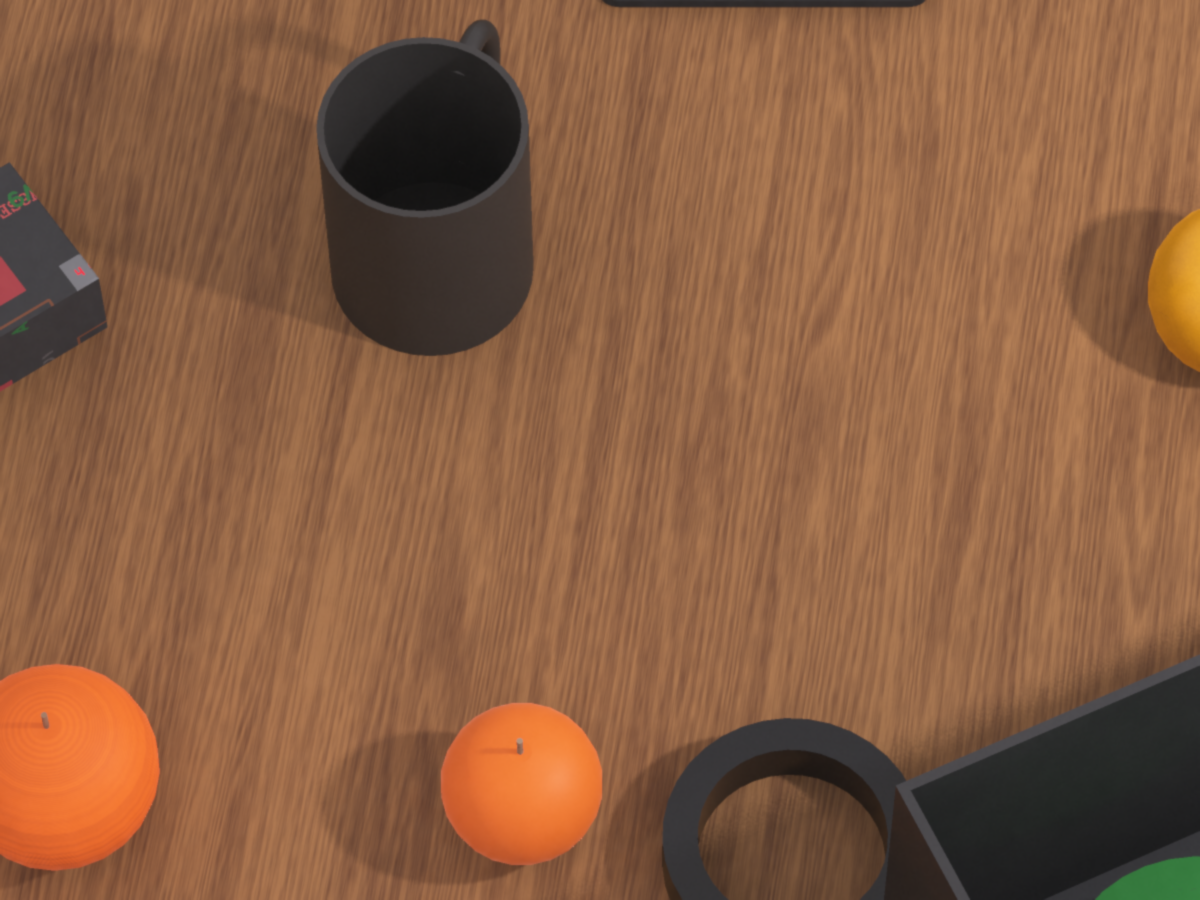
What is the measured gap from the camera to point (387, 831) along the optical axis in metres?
2.098

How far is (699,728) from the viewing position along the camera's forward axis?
211.9cm

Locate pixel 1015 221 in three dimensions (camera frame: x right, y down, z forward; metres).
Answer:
(0.179, -0.098, 2.234)

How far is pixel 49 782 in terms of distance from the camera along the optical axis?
2.032 m

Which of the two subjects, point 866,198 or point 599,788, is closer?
point 599,788

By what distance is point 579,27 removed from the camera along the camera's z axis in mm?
2283

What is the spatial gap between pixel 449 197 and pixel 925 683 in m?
0.305

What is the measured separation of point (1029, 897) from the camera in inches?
81.47

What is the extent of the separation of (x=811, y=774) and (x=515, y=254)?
9.99 inches

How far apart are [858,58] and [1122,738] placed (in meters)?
0.423

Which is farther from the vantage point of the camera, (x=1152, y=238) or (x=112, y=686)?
(x=1152, y=238)

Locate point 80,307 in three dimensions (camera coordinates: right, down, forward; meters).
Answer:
(-0.219, -0.060, 2.183)

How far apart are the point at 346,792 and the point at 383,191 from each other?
28.2cm

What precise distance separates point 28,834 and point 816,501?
0.365 metres

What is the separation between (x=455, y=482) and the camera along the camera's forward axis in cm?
217.5

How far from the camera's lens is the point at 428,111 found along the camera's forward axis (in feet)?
7.186

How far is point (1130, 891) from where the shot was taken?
2028 mm

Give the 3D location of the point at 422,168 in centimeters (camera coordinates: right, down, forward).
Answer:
(-7.6, -12.1, 223.0)

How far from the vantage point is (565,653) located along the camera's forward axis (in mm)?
2136

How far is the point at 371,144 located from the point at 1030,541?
0.325 m
